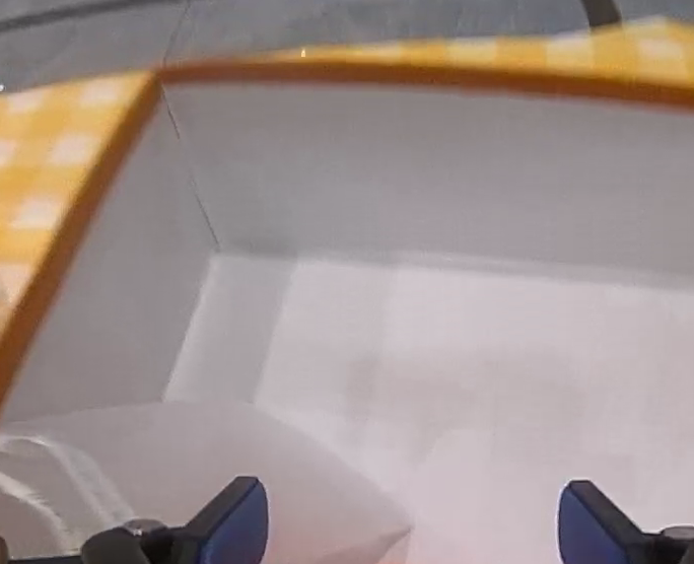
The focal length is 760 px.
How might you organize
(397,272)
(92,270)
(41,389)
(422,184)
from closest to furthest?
(41,389), (92,270), (422,184), (397,272)

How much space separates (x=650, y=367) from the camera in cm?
30.2

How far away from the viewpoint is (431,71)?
277 millimetres

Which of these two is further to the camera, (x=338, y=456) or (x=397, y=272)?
(x=397, y=272)

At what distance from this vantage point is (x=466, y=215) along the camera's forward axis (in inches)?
12.80

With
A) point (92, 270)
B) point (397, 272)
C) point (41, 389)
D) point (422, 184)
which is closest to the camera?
point (41, 389)

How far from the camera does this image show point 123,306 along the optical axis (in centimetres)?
29.8

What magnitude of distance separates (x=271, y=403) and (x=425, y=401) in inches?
2.55

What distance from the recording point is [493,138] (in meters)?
0.289

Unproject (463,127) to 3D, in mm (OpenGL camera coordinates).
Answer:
(44, 60, -289)

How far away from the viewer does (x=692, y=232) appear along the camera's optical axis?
0.982ft

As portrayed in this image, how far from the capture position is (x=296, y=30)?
50.43 inches

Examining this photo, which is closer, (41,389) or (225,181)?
(41,389)

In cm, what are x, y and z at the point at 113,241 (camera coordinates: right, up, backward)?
(-9.2, 1.6, -29.0)

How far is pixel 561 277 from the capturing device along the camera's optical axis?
0.335 m

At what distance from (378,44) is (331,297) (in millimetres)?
969

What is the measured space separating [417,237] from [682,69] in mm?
246

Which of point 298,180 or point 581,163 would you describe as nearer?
point 581,163

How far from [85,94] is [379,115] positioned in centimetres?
29.0

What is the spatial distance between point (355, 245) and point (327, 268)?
1.7 cm

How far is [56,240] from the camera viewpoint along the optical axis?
25.7 centimetres

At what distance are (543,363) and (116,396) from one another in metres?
0.176

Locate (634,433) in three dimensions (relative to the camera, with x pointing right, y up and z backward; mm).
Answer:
(114, -60, -284)
